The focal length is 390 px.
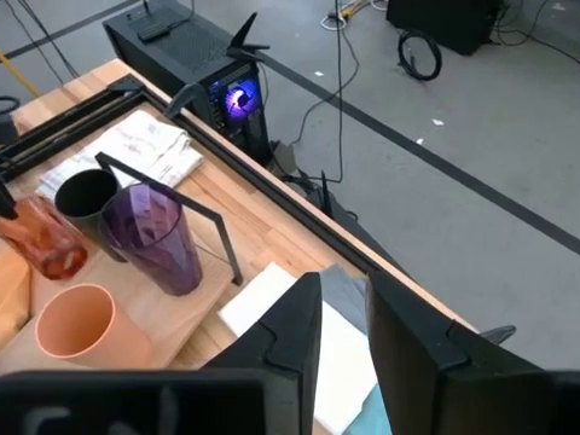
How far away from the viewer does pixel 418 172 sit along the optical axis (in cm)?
183.1

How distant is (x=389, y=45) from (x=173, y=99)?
6.540 ft

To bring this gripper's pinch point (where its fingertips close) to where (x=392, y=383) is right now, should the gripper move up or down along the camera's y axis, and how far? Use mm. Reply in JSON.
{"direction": "down", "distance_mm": 19}

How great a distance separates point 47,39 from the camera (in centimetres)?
247.5

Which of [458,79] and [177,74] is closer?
[177,74]

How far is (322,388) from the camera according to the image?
0.49m

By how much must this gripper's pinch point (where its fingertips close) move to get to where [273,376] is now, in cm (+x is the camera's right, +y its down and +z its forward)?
(-1.8, -0.2, -6.7)

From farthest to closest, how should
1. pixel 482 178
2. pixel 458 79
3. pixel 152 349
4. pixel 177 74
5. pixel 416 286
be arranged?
pixel 458 79
pixel 482 178
pixel 177 74
pixel 416 286
pixel 152 349

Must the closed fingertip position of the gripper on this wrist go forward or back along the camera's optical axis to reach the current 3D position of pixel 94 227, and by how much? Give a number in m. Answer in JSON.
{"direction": "forward", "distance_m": 0.381}

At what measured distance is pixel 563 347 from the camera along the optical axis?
4.501 feet

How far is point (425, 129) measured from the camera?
1.99 metres

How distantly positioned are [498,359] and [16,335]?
0.62 m

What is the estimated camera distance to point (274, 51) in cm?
239.6

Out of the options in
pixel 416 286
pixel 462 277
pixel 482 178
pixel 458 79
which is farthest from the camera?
pixel 458 79

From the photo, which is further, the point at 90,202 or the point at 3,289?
the point at 3,289

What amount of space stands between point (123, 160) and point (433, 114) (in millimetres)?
1750

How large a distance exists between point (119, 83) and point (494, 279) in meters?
1.46

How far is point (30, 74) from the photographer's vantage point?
7.695 ft

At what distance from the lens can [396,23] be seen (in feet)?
7.97

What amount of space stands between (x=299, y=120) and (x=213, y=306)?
5.259 feet

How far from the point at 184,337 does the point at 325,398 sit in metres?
0.20

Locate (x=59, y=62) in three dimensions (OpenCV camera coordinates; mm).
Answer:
(-1359, -920, 2391)

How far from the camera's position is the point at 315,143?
195.4cm

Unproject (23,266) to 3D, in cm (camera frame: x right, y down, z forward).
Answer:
(-41.2, 7.6, 62.8)

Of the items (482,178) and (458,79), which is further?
(458,79)

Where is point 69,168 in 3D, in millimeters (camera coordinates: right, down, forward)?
(-395, -88, 726)

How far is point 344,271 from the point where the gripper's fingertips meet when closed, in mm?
502
